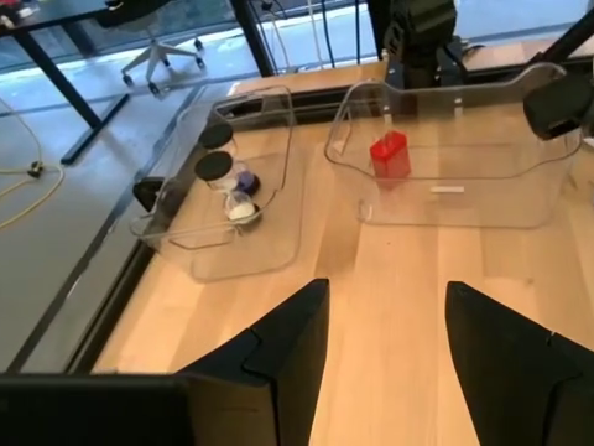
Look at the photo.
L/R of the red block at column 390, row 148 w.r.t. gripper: right
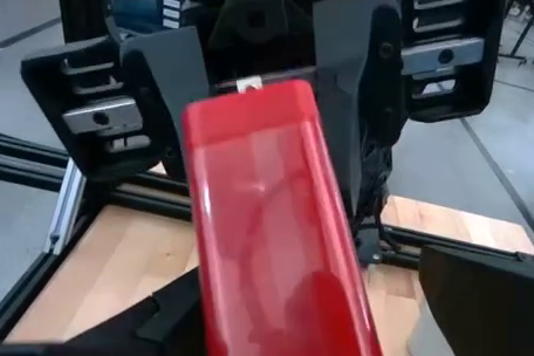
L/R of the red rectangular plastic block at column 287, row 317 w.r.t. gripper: left
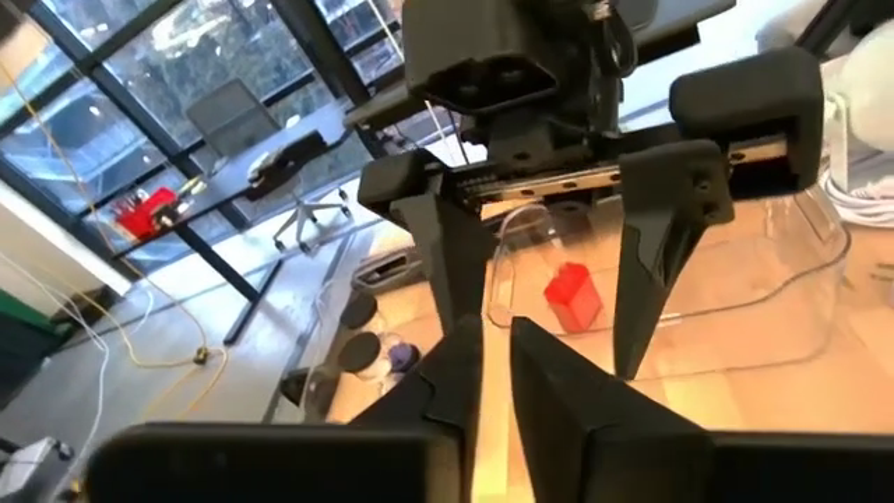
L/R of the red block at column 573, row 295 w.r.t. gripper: right
